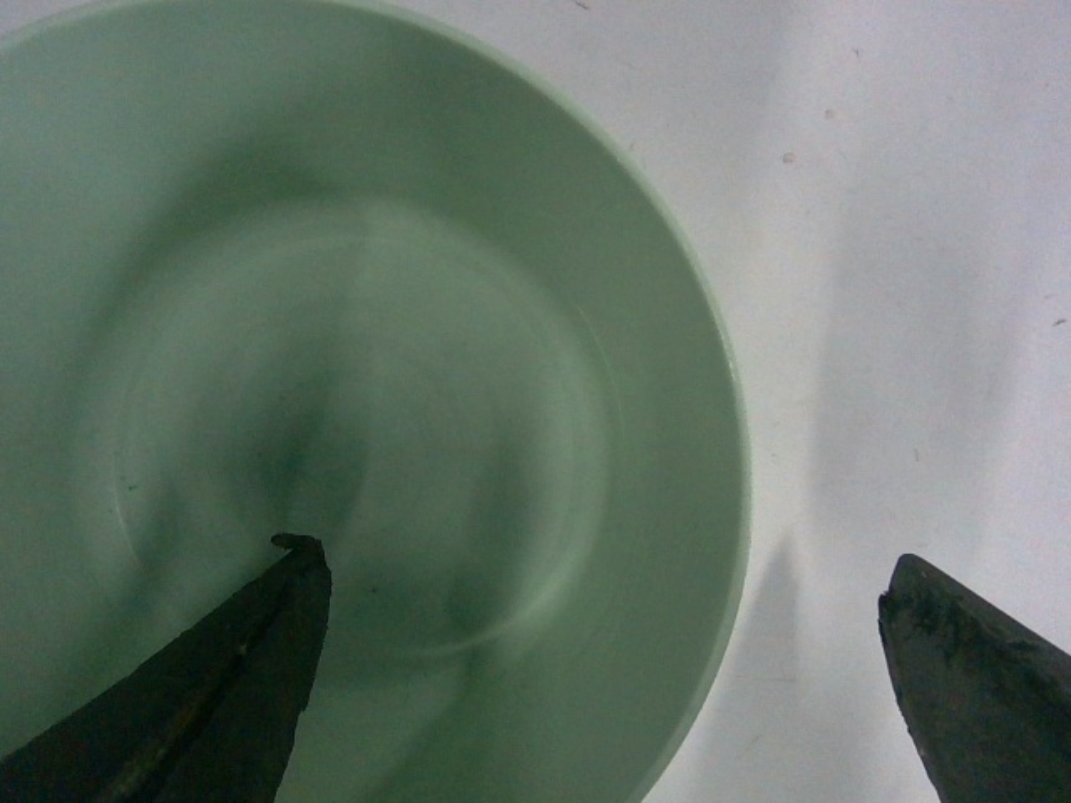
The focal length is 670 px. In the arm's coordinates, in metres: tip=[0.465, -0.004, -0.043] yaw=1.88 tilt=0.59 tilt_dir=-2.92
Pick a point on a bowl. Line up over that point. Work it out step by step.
Bowl: pixel (385, 385)
Spot straight below the gripper: (597, 554)
Offset right in the image ≈ -0.039 m
Offset up in the image ≈ 0.029 m
Image right, in the arm's axes = (cos(yaw), sin(yaw)) = (cos(1.88), sin(1.88)) = (-0.304, 0.953)
Image up, in the arm's axes = (-sin(yaw), cos(yaw)) = (-0.953, -0.304)
Move = offset right * image right + offset up * image up = -0.039 * (-0.304, 0.953) + 0.029 * (-0.953, -0.304) = (-0.016, -0.046) m
New position = tip + move = (0.465, -0.004) + (-0.016, -0.046) = (0.449, -0.050) m
Distance to move = sqrt((-0.016)^2 + (-0.046)^2) = 0.049 m
Lined up already (within 0.02 m)? 0.049 >= 0.02, so no
